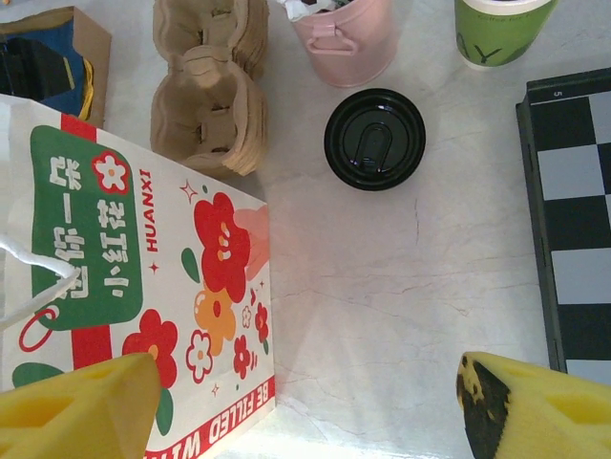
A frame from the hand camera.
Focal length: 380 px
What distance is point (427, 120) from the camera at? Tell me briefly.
Estimated at 0.367 m.
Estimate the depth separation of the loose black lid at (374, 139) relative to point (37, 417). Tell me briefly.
0.280 m more distance.
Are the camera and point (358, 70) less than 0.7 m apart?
yes
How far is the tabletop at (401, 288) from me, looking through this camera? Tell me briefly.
Maybe 0.352 m.
